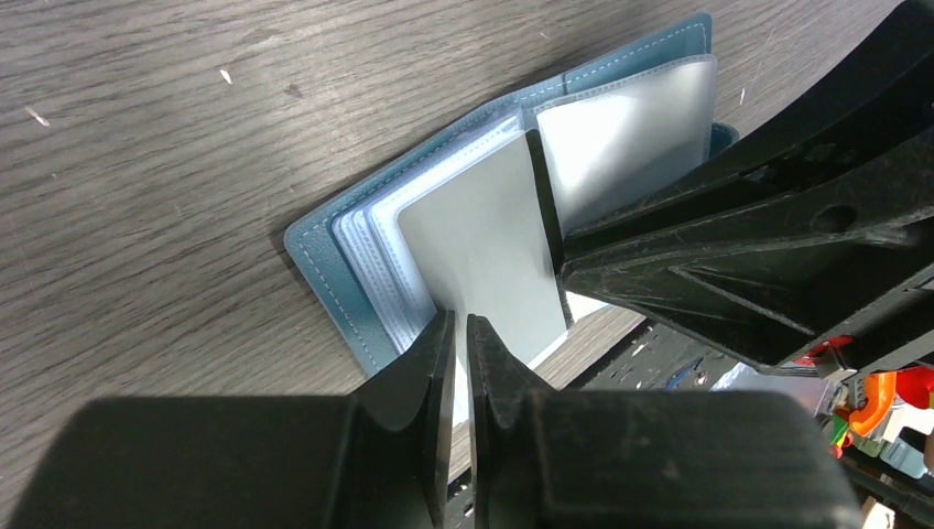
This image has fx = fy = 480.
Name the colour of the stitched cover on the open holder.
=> The stitched cover is blue.
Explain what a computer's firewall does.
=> A firewall monitors network traffic and blocks connections that its rules don't allow.
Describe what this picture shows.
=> A black gripper is positioned over an open card holder with pale plastic sleeves on a wood-grain surface, with some colourful objects off to the lower right.
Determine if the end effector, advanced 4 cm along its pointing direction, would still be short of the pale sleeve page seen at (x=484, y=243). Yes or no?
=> no
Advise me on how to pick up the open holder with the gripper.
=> Grip it gently by its stitched cover so that the thin sleeves don't get bent or torn.
